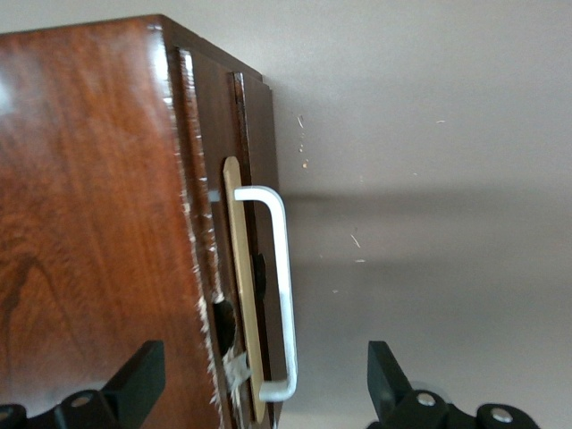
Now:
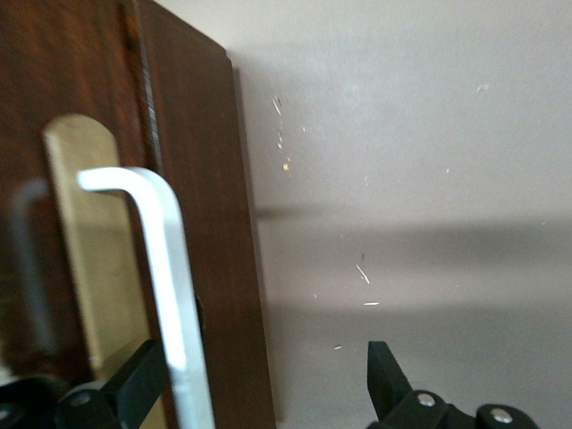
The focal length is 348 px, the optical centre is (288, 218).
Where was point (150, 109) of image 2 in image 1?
[247, 141]
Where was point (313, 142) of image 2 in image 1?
[325, 149]
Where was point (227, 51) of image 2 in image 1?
[263, 77]
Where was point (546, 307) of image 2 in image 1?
[468, 260]
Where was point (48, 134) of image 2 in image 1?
[225, 171]
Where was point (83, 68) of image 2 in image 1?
[227, 125]
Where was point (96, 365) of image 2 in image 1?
[242, 295]
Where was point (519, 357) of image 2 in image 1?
[451, 291]
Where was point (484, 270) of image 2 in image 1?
[434, 238]
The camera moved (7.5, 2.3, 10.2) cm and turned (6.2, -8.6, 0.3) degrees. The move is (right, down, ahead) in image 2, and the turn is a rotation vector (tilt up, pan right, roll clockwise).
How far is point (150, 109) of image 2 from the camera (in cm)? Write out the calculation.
Match in image 1: (247, 141)
Lens distortion: small
With the camera's turn undone = (247, 141) rotated by (-6.2, 8.6, -0.3) degrees = (299, 180)
Shift in x = 299 - 150 = 149 px
Pixels from centre = 299 - 288 = 11 px
Depth = (focal length * move right - pixels from centre * move ahead) / shift = (348 * 7.5 - 11 * 10.2) / 149 = (2610 - 112.2) / 149 = 2497.8 / 149 = 16.8 cm
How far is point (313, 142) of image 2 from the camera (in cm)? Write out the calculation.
Match in image 1: (325, 149)
Lens distortion: small
With the camera's turn undone = (325, 149) rotated by (-6.2, 8.6, -0.3) degrees = (378, 186)
Shift in x = 378 - 313 = 65 px
Pixels from centre = 378 - 288 = 90 px
Depth = (focal length * move right - pixels from centre * move ahead) / shift = (348 * 7.5 - 90 * 10.2) / 65 = (2610 - 918) / 65 = 1692 / 65 = 26.0 cm
